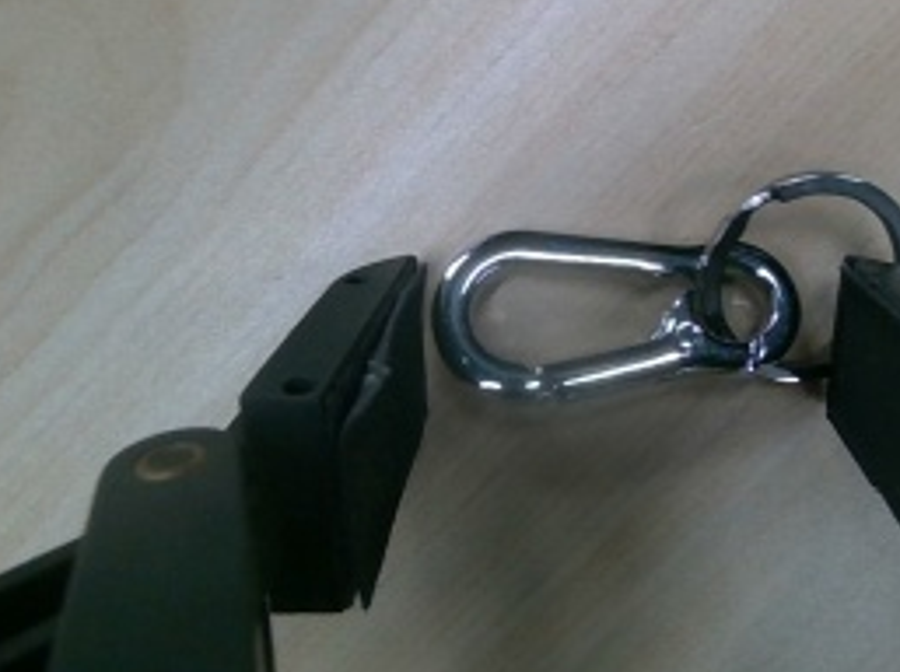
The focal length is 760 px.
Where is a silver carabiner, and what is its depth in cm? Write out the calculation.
Position in the image: (688, 344)
Endpoints: (435, 316), (796, 316)
Size in pixels = 796 - 435 = 361 px
Real size ~ 5.1 cm
Depth = focal length * real size / size in pixels = 760 * 5.1 / 361 = 10.7 cm
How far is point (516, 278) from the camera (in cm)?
10.9
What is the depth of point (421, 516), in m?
0.109
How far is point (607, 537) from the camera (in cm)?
11.0
